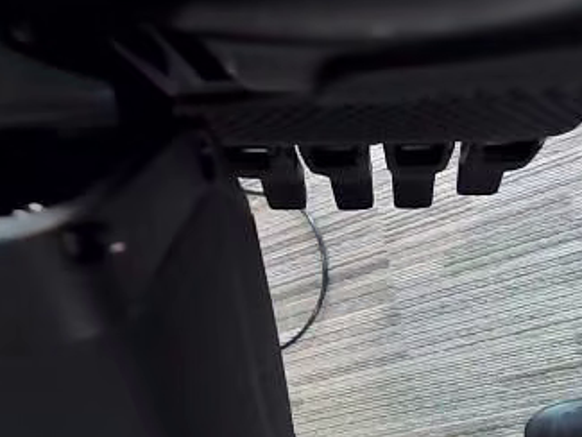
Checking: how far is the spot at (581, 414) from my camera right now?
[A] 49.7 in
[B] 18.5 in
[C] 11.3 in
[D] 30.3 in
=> B
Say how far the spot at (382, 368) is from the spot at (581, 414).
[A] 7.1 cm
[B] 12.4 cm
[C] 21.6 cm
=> C
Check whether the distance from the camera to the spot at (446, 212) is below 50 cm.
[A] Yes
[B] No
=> B
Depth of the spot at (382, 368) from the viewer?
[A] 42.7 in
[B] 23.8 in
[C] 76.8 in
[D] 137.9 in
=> B
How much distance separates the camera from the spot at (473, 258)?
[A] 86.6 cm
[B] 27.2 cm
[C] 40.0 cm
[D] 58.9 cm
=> D
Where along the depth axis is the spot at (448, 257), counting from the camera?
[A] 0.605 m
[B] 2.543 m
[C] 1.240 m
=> A
